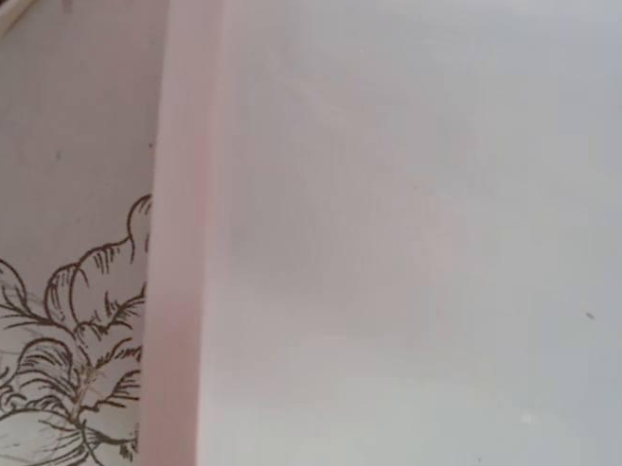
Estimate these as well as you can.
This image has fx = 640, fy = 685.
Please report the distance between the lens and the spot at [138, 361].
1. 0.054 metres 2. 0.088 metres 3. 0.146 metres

3.

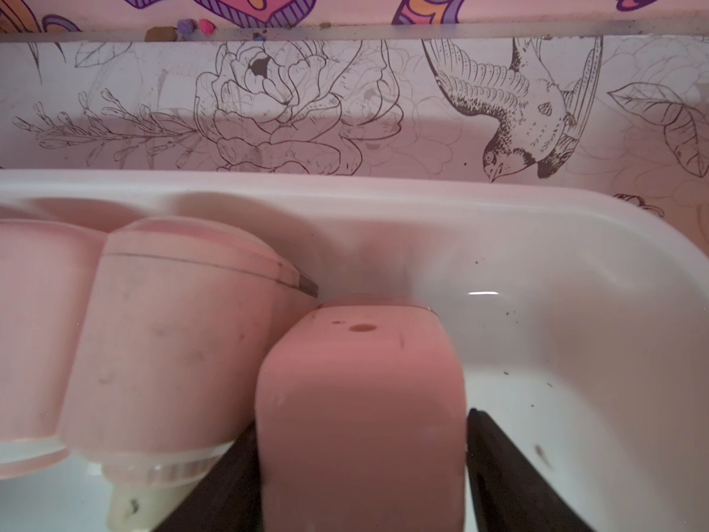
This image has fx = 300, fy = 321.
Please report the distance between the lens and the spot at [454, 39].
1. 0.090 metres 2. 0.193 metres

2.

